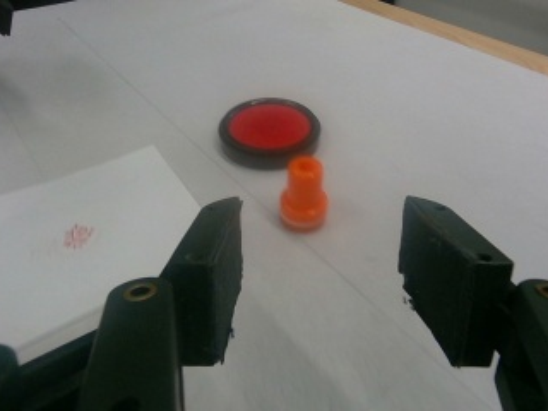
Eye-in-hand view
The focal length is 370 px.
Out of the stamp at (303,192) and the spot at pixel (449,139), closest to the camera is the stamp at (303,192).
From the viewpoint of this photo, the spot at pixel (71,19) is 423 millimetres away.
In camera coordinates, the spot at pixel (367,298) has a depth of 171 millimetres.
distance from the spot at pixel (476,55) to the stamp at (303,192) is roughly 285 millimetres
